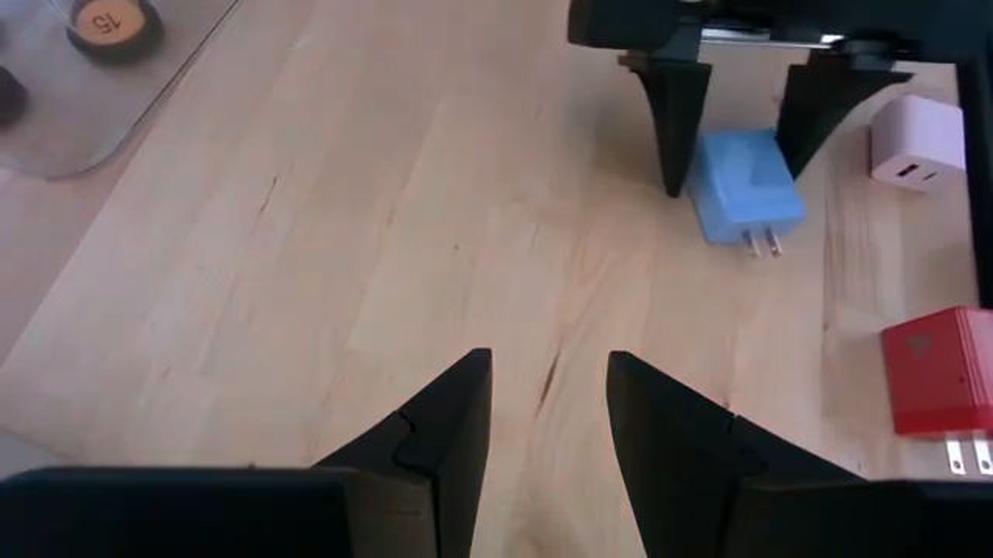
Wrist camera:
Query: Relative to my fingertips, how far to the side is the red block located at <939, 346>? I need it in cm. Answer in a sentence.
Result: The left/right displacement of the red block located at <939, 346> relative to the tool tip is 19.4 cm right.
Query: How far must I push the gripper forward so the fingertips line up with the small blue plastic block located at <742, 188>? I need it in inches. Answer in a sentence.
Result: Projected onto the approach axis, the distance from the fingertips to the small blue plastic block located at <742, 188> comes to 6.5 in.
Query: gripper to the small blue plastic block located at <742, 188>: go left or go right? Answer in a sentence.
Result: The side of the gripper that the small blue plastic block located at <742, 188> is on is the right.
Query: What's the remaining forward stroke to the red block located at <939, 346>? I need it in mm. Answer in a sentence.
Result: Looking down the gripper's axis, the fingertips are behind the red block located at <939, 346> by 112 mm.
